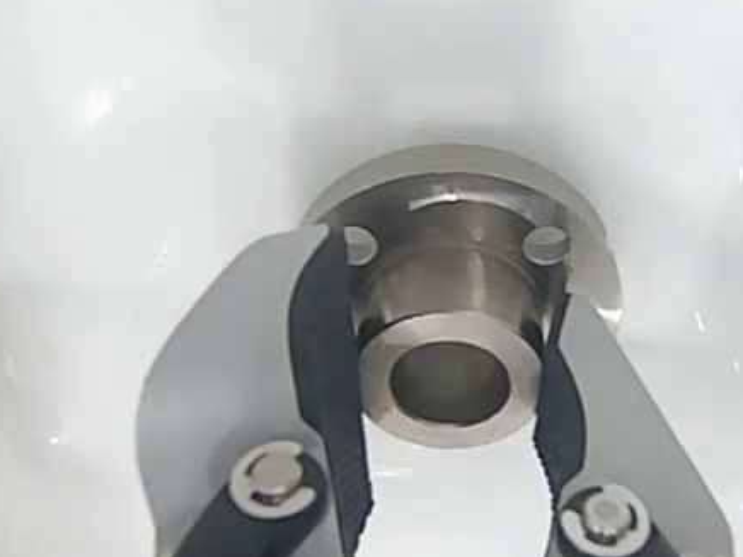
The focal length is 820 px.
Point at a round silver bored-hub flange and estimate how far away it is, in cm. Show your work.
Location: (471, 242)
Endpoints: (432, 146), (517, 429)
Apparent size = sqrt((517 - 432)**2 + (429 - 146)**2) = 295 px
Real size ~ 4.8 cm
Depth = focal length * real size / apparent size = 820 * 4.8 / 295 = 13.3 cm
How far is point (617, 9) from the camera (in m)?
0.115
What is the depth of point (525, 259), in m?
0.127
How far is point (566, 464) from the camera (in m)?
0.106
